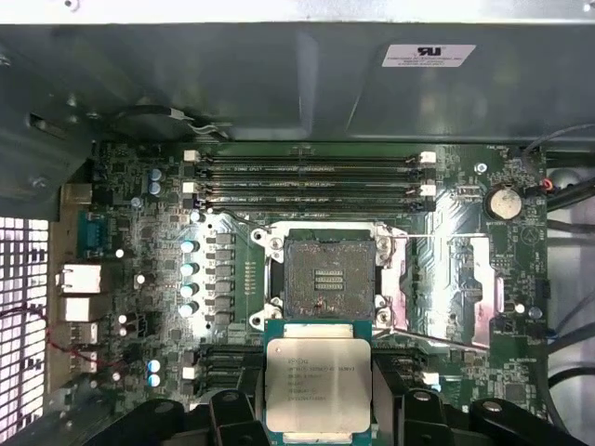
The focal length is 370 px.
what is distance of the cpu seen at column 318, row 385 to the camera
The cpu seen at column 318, row 385 sits about 15.1 centimetres away.
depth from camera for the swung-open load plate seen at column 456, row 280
It's about 24.2 centimetres away.
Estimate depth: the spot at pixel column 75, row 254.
23.3 centimetres or so.
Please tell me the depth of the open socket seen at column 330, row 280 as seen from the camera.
Its depth is about 23.9 centimetres.
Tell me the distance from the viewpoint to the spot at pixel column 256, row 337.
Depth: 24.3 centimetres.
